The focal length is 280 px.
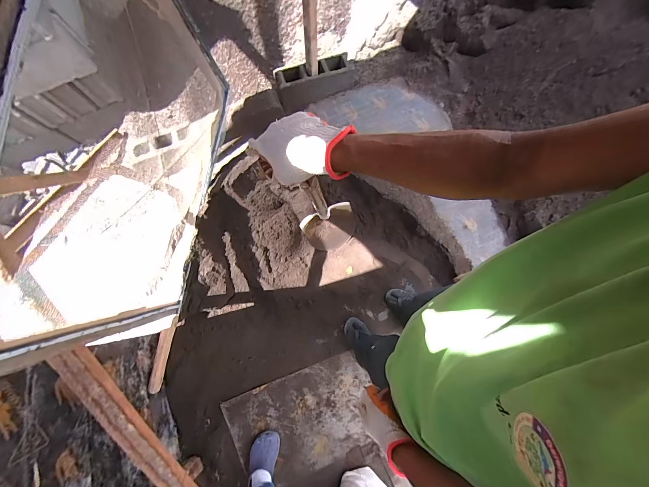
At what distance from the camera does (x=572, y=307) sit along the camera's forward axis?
0.209 meters

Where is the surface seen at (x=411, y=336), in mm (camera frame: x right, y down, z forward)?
(163, 174, 533)

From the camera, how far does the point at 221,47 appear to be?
1451 mm

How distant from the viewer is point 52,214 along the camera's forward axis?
1.601 meters

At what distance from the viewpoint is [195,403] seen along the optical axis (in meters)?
1.225

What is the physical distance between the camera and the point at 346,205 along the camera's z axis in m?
1.162

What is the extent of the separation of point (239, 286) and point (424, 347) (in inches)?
40.08

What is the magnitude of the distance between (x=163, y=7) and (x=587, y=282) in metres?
1.135

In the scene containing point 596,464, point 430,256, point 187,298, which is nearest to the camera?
point 596,464

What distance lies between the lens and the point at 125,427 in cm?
80.3

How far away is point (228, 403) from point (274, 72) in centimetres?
158.6

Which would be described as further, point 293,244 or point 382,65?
point 382,65

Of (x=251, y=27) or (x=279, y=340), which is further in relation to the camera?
(x=251, y=27)

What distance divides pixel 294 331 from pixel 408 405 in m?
0.898

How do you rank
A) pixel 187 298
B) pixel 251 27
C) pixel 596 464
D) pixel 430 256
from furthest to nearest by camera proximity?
pixel 251 27 > pixel 430 256 > pixel 187 298 > pixel 596 464

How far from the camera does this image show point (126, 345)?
105.6 centimetres

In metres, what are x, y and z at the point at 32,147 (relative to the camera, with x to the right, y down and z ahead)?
(-1.532, -0.503, 1.495)

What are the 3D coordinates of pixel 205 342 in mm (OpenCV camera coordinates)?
(-527, 439, 1264)

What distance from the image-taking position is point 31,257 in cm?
148.5

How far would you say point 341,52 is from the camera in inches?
59.77

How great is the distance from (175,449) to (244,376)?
39.5 centimetres

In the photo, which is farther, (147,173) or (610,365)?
(147,173)

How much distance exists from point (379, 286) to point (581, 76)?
124.6cm
